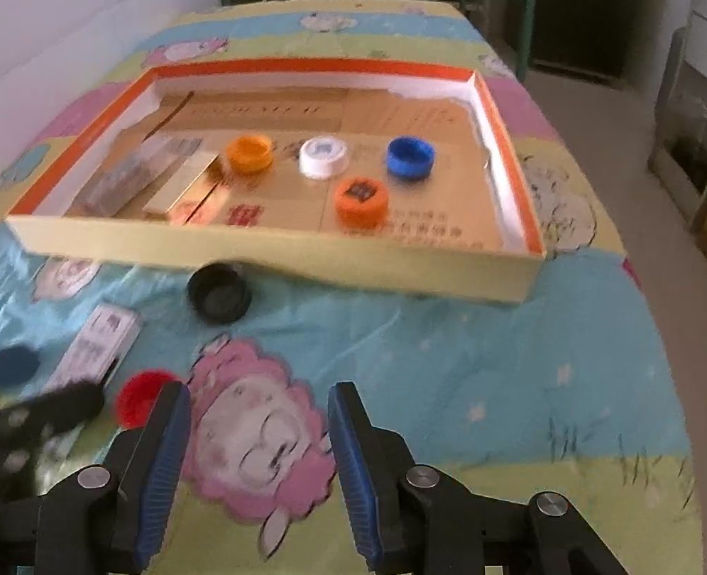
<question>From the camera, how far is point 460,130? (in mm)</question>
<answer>310</answer>
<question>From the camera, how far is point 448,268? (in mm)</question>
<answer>196</answer>
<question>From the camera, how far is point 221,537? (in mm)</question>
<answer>134</answer>
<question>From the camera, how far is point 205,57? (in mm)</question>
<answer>441</answer>
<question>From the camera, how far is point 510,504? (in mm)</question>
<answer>79</answer>
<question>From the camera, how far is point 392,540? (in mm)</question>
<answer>69</answer>
